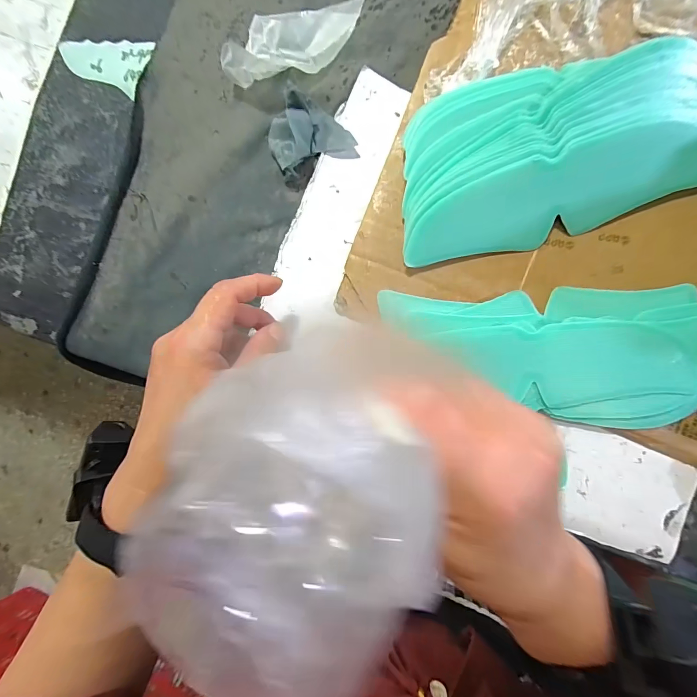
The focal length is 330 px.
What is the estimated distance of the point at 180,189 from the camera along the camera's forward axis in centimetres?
28.7

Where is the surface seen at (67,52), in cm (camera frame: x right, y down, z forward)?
(-25.0, -26.3, 29.4)

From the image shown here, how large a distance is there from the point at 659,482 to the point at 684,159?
24.9 centimetres

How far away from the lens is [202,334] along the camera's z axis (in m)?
0.202

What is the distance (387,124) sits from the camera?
28.6 centimetres

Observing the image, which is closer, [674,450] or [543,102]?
[543,102]

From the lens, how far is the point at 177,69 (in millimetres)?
288

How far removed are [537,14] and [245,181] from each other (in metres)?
0.268

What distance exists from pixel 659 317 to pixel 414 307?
18.5 centimetres

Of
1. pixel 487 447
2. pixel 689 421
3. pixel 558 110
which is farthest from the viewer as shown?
pixel 689 421

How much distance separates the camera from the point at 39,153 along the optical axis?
0.294 m

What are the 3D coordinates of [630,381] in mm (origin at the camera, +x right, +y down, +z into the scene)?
(216, 26, 254)

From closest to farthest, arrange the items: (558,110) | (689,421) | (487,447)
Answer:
1. (487,447)
2. (558,110)
3. (689,421)

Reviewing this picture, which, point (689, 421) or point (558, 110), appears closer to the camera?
point (558, 110)

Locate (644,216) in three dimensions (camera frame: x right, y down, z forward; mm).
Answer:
(235, -105, 262)

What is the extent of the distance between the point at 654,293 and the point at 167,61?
0.447m

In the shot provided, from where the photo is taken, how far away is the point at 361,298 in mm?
278

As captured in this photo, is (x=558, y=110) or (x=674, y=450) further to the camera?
(x=674, y=450)

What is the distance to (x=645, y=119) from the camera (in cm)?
23.5

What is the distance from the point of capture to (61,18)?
29.5cm

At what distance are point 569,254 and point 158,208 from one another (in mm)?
348

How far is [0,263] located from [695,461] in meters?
0.609

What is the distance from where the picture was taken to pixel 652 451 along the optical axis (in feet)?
0.874
